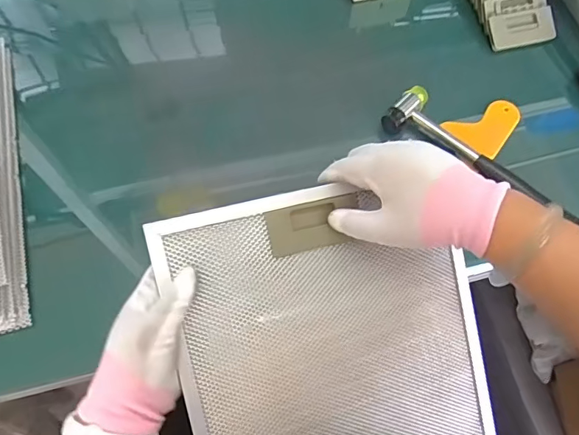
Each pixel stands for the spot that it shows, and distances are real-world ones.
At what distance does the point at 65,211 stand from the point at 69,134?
0.708 ft

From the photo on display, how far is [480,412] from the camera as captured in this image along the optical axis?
1.471 feet

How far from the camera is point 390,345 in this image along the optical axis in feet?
1.491

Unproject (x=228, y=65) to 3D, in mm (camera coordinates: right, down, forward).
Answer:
(-125, -316, 1021)

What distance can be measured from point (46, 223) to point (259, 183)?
44.3 centimetres

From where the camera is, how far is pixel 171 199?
3.280 feet

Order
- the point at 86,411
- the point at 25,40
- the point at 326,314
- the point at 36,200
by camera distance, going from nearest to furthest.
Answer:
the point at 86,411
the point at 326,314
the point at 36,200
the point at 25,40

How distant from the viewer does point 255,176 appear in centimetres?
111.0

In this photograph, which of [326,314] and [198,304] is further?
[326,314]

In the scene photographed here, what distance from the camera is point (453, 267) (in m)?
0.447

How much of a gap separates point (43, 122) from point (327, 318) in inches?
33.76

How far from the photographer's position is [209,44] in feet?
4.056

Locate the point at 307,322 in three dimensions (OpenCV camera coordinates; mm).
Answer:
(18, 100, 437)

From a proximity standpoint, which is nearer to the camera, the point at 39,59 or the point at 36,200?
the point at 36,200

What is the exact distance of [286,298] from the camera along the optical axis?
16.67 inches

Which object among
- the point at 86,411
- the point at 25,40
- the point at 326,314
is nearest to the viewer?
the point at 86,411

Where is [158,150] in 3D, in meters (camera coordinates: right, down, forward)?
(-0.285, -0.144, 1.063)

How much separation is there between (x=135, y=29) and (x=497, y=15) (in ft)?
2.832

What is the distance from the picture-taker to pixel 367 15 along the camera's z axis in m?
0.646

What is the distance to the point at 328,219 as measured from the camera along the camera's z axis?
0.409 metres

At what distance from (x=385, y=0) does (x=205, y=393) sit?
21.18 inches

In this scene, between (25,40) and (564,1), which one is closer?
(564,1)

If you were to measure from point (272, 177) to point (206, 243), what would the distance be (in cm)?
72.7
